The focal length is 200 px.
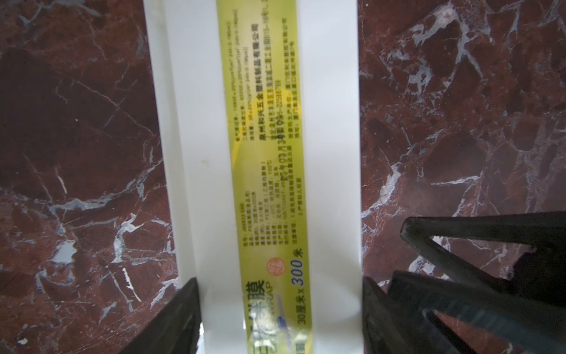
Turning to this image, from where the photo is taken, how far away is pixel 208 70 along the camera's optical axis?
0.081 m

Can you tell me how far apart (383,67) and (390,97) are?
0.026 metres

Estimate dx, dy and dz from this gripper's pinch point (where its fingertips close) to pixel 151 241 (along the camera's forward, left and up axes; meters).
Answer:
(0.074, 0.111, -0.002)

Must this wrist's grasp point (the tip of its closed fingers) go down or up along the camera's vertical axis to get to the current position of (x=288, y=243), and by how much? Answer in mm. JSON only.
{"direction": "up", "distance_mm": 23}

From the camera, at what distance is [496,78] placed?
0.201 meters

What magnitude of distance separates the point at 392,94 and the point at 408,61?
32 millimetres

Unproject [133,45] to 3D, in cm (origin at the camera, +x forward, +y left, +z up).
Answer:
(15.3, 11.4, 9.4)

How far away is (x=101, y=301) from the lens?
6.61 inches

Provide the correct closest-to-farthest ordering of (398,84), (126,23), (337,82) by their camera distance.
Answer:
1. (337,82)
2. (126,23)
3. (398,84)

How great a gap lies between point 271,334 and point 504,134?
28.9cm

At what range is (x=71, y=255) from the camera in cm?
16.1

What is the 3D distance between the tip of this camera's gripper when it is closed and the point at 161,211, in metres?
0.127

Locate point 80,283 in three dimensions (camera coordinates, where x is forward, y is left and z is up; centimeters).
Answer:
(16.4, 16.7, -8.4)

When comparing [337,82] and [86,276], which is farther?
[86,276]

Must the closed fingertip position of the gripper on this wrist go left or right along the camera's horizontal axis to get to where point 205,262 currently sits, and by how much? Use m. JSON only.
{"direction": "left", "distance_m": 0.034}

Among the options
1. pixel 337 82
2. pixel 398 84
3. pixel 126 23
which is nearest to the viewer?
pixel 337 82

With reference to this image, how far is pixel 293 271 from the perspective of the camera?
3.51 inches

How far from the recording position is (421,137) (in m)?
0.195

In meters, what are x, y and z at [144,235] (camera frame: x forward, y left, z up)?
(0.168, 0.116, -0.047)

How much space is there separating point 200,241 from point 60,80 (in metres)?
0.172

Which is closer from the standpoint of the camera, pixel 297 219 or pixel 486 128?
pixel 297 219

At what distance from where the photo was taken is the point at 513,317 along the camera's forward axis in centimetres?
6.4

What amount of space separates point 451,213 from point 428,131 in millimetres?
86

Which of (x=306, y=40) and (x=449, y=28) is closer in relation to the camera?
(x=306, y=40)

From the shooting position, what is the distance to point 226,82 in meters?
0.081

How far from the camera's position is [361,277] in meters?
0.088

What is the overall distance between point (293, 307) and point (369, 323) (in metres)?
0.032
